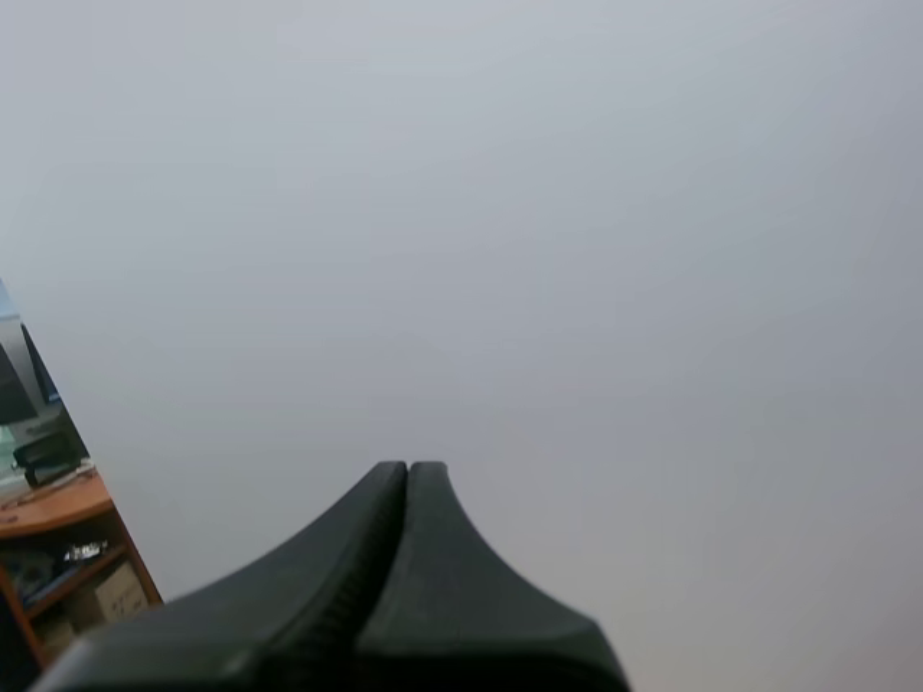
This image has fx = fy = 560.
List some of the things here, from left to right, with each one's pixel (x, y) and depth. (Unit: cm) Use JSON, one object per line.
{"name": "computer monitor", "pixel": [16, 405], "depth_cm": 218.1}
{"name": "black office telephone", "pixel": [45, 460], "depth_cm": 213.2}
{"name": "computer monitor", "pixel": [49, 392], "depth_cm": 237.2}
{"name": "cardboard box", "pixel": [55, 635], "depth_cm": 189.6}
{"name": "wooden desk", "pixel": [84, 503], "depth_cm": 173.6}
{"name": "cardboard box", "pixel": [118, 597], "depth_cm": 211.3}

